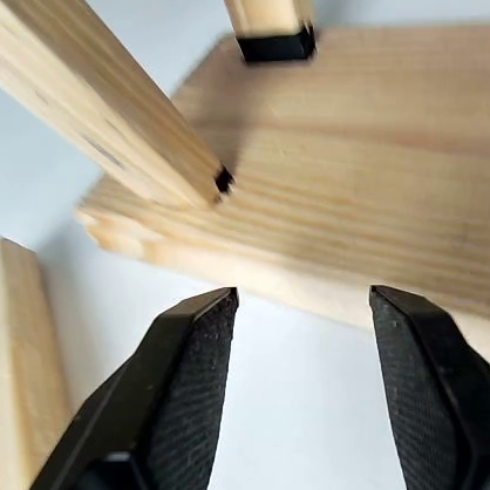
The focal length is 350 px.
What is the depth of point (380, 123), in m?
0.155
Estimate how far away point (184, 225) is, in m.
0.147
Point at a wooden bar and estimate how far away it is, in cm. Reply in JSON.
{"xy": [20, 24], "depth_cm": 8.4}
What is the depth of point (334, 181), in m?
0.143
